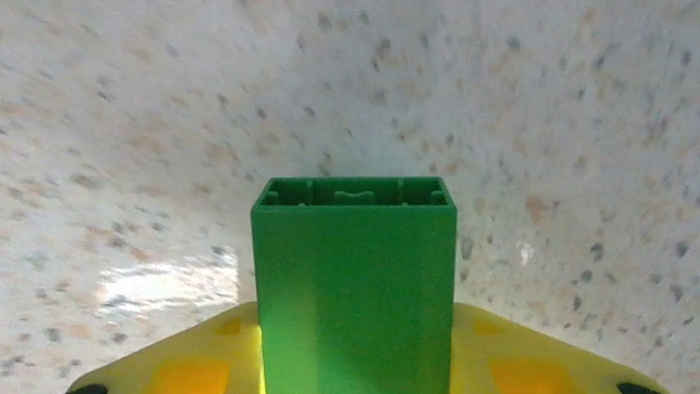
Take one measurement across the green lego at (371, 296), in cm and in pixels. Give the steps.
Real size ≈ 3.1 cm
Endpoints: (258, 296), (451, 296)
Size in pixels = 451 - 258 = 193 px
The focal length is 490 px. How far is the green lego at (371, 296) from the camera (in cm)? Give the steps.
Distance from the camera = focal length · real size / size in pixels = 490 · 3.1 / 193 = 7.9 cm
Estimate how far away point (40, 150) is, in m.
0.103
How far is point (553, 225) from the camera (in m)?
0.104
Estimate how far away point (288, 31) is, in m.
0.097
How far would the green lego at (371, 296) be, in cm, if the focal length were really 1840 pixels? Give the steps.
Distance from the camera = focal length · real size / size in pixels = 1840 · 3.1 / 193 = 29.6 cm
